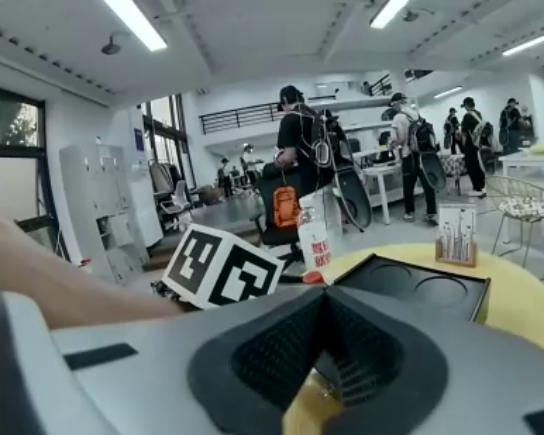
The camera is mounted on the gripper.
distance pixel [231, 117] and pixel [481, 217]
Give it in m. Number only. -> 5.198
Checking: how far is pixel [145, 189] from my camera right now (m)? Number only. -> 3.760
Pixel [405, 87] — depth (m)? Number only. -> 3.031
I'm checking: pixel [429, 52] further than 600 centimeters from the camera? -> no
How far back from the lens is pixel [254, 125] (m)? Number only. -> 4.906
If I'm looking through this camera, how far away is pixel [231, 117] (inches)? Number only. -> 190.5
